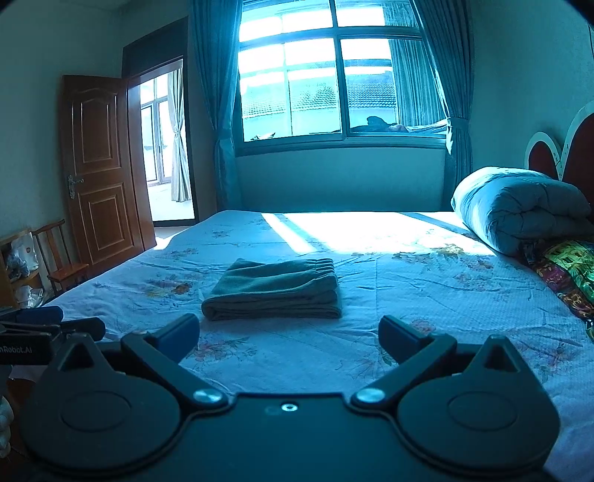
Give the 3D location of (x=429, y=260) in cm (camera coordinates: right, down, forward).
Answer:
(43.0, 2.0, 79.2)

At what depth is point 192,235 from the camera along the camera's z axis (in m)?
1.281

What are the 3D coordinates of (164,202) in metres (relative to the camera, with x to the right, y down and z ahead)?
(-2.033, -0.823, 4.030)

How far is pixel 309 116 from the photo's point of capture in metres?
2.022

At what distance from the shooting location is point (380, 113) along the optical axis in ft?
6.429

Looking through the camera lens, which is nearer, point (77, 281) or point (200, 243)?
point (200, 243)

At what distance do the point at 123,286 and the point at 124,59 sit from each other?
9.117ft

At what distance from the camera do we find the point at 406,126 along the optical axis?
1967mm

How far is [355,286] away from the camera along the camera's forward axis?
0.689m

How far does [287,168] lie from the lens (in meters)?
2.011

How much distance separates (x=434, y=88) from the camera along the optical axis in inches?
67.44

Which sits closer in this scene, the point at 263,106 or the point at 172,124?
the point at 263,106

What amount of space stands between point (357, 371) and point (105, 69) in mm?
3140

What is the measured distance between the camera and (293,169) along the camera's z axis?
2002mm

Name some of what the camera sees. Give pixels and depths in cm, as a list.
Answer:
- open wooden door [100, 167]: 200.9 cm
- chair [68, 270]: 168.2 cm

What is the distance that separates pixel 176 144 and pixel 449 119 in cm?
367.0

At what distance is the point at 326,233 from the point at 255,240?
29.7 centimetres

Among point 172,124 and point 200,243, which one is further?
point 172,124
